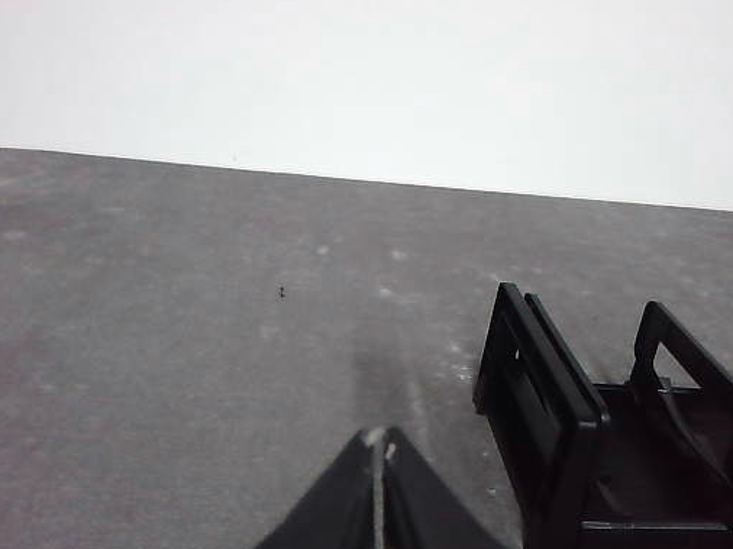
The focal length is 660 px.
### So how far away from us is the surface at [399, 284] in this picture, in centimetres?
50.8 centimetres

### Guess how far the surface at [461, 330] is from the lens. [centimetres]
45.1 centimetres

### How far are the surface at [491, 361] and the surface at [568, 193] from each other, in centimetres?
45.3 centimetres

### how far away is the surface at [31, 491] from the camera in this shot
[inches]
11.3 inches

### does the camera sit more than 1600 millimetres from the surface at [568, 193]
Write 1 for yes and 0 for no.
0

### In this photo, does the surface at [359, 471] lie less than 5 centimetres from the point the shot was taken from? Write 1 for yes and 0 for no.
0

